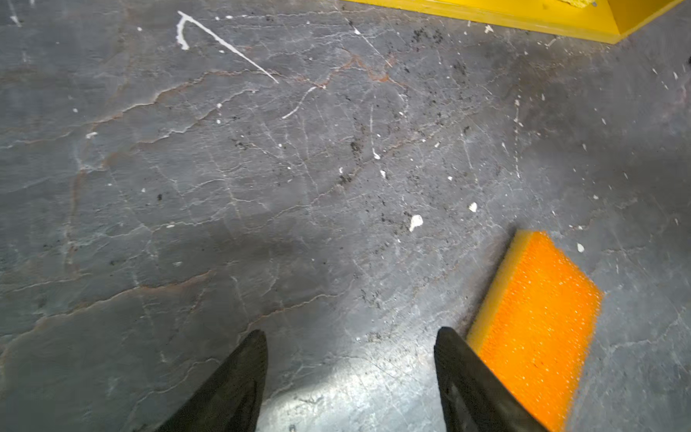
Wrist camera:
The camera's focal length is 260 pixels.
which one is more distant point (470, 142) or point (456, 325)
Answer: point (470, 142)
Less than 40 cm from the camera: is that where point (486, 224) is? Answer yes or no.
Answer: yes
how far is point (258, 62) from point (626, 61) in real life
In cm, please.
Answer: about 42.6 cm
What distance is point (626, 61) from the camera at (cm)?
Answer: about 29.5 cm
